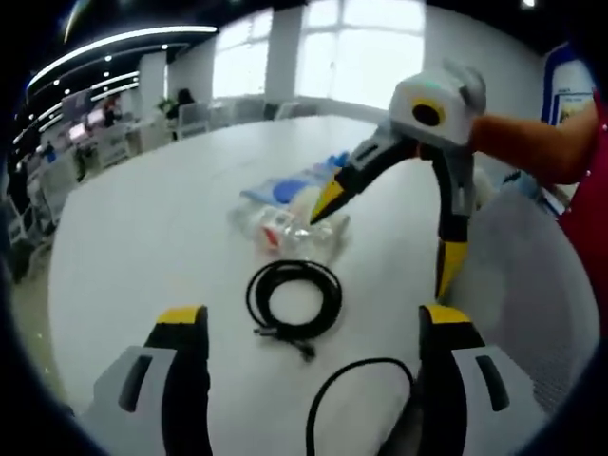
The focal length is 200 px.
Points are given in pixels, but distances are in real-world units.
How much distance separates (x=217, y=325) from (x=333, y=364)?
133mm

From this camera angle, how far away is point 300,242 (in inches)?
10.58

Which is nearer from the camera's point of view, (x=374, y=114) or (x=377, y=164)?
(x=377, y=164)

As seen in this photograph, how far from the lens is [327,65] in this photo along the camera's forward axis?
217.5cm

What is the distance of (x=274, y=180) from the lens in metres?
0.465

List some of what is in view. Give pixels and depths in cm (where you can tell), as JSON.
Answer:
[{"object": "blue packet", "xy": [280, 197], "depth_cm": 39.5}, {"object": "coiled black cable", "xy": [294, 268]}, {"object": "white table", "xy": [142, 237], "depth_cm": 27.2}, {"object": "thin black lead", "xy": [313, 415]}]

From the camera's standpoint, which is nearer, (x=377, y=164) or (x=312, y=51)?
(x=377, y=164)

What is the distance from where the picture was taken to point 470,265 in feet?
0.949

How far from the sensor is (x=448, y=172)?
5.80 inches

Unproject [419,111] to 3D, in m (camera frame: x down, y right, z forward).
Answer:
(-0.087, 0.083, 0.123)

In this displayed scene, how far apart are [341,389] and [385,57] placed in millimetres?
2852

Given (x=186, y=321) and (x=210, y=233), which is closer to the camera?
(x=186, y=321)

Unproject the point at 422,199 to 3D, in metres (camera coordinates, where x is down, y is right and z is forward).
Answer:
(-0.065, 0.301, 0.490)

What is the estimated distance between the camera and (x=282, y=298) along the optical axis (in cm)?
22.9

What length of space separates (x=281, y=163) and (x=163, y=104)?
10.744ft

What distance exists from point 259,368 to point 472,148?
312 millimetres

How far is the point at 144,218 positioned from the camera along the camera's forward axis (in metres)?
0.313

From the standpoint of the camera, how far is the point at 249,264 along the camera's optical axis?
0.877ft
